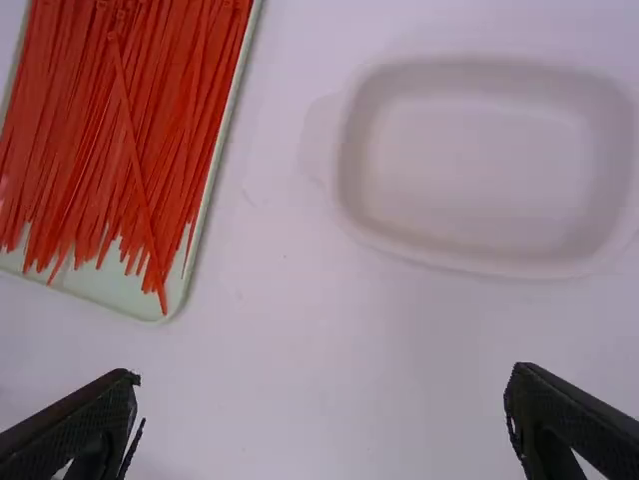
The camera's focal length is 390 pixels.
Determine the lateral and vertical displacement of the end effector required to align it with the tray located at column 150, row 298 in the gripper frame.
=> left: 155 mm; down: 124 mm
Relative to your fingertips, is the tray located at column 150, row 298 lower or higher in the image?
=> higher
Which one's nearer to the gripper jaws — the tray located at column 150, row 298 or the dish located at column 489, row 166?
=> the dish
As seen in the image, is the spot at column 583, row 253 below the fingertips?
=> no
